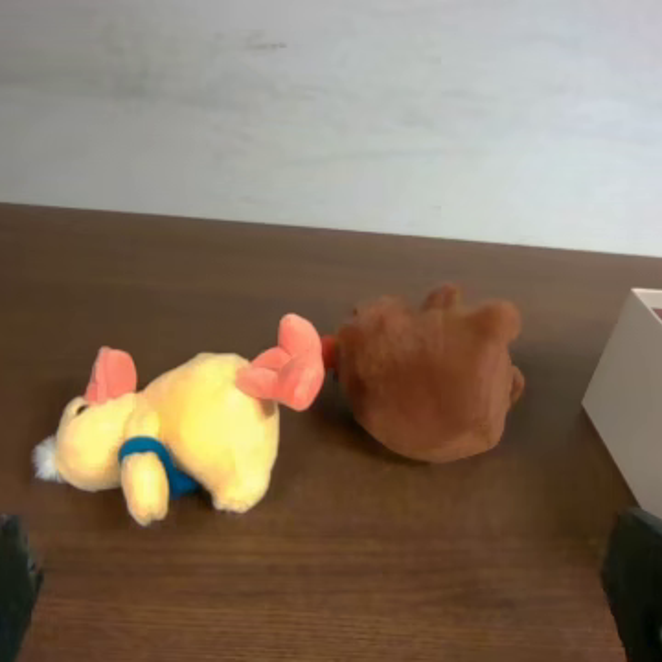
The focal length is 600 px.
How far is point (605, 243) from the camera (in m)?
0.65
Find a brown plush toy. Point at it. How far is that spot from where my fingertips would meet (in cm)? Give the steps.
Where the fingertips would meet: pixel (321, 544), depth ≈ 9.5 cm
Brown plush toy: pixel (431, 379), depth ≈ 32.5 cm
Forward = object depth − fingertip depth = 32.5 − 9.5 = 23.0 cm
Right of the fingertips ≈ 5.7 cm
Down from the fingertips ≈ -0.8 cm
Total distance = √(forward² + right² + down²) = √(23.0² + 5.7² + (-0.8)²) = 23.7 cm
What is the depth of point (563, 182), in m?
0.62
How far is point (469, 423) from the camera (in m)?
0.33
